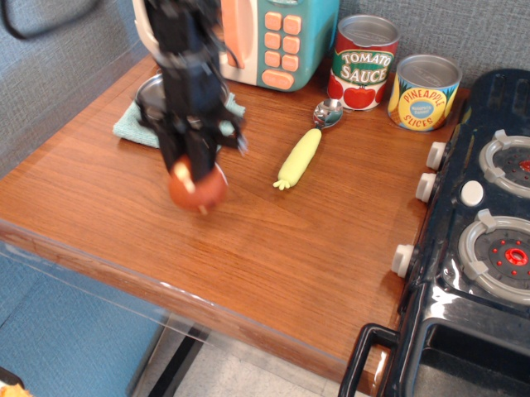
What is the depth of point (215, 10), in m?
0.376
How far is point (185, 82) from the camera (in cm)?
37.5
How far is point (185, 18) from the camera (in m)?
0.351
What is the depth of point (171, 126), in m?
0.413
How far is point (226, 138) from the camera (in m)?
0.395
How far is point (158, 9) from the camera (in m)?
0.351
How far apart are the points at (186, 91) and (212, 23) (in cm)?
5.3
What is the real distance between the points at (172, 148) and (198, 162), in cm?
2.8
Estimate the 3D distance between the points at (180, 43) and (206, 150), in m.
0.085
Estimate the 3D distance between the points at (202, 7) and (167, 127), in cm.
10.4
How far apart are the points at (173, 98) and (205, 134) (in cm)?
3.7
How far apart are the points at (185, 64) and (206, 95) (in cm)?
4.0
